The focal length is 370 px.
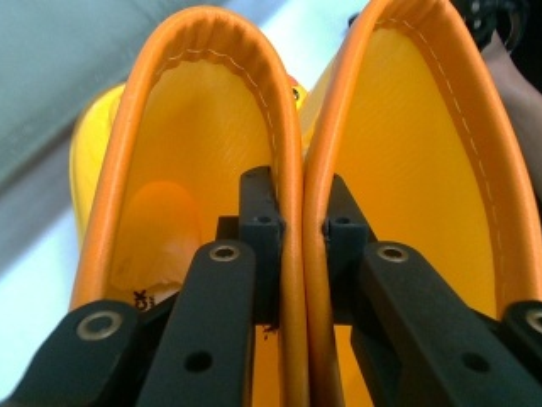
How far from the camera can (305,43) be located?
0.401 meters

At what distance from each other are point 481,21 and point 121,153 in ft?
1.269

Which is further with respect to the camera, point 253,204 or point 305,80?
point 305,80

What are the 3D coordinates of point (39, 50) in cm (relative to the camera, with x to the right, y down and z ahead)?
(-18.9, -12.5, 29.5)

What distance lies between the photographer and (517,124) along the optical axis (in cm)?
42.6

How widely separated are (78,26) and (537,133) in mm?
488

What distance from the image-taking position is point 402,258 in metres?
0.077

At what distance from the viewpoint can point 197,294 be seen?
0.065 metres

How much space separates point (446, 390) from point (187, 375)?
0.034 m

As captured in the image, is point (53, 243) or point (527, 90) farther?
point (527, 90)

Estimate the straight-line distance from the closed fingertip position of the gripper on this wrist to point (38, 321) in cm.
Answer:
25.0

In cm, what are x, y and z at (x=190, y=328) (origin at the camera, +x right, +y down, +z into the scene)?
(-1.3, 2.0, 5.7)

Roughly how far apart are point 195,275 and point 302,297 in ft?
0.088

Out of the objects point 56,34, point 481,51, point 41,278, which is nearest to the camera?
point 41,278

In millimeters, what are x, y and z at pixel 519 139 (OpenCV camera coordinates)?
(294, -75, 439)

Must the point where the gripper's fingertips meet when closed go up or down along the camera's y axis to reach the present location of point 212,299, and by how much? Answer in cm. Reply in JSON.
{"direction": "down", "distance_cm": 2.1}

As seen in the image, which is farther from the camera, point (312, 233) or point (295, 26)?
point (295, 26)

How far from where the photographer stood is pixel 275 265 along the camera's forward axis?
0.278ft

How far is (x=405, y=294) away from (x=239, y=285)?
0.097ft

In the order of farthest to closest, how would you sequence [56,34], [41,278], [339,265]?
[56,34] → [41,278] → [339,265]

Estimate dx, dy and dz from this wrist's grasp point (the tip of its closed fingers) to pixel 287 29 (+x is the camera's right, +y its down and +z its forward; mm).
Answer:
(14, -182, 286)

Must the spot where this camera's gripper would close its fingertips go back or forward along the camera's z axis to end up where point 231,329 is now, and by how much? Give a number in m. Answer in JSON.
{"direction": "back", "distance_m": 0.050}

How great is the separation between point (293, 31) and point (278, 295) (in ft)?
1.229

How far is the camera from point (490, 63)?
39.2 cm

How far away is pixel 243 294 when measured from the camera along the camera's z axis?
0.065m

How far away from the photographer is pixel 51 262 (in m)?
0.273

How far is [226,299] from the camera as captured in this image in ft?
0.210
